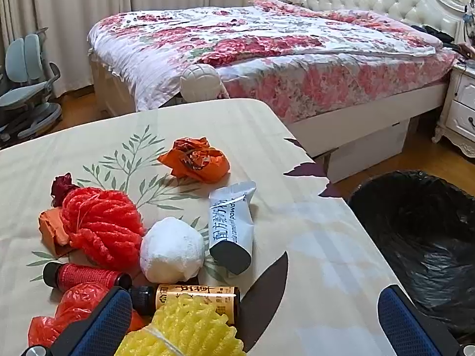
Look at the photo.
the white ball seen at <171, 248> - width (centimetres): 4
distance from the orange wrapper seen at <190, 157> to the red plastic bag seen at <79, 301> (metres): 0.17
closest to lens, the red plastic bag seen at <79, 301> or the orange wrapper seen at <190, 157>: red plastic bag
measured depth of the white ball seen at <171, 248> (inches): 7
